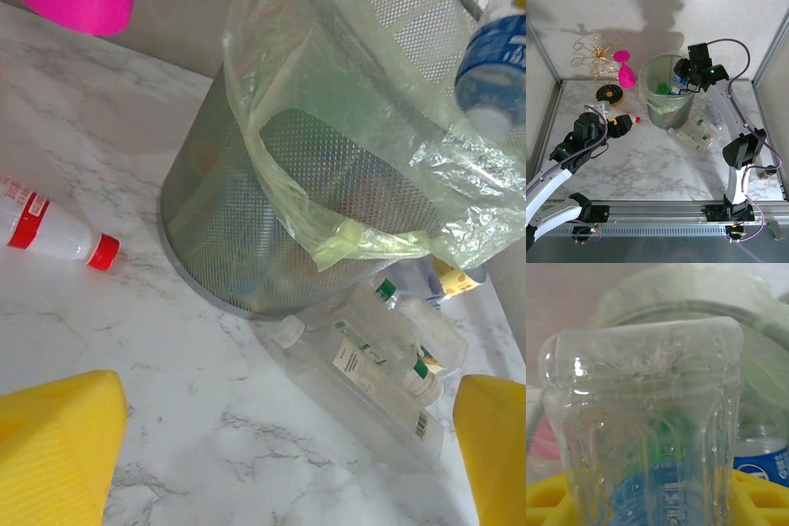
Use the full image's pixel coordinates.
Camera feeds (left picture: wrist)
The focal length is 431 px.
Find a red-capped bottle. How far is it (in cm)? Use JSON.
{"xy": [13, 213], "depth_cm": 31.1}
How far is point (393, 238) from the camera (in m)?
0.28
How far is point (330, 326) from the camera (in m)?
0.43
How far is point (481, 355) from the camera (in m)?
0.64
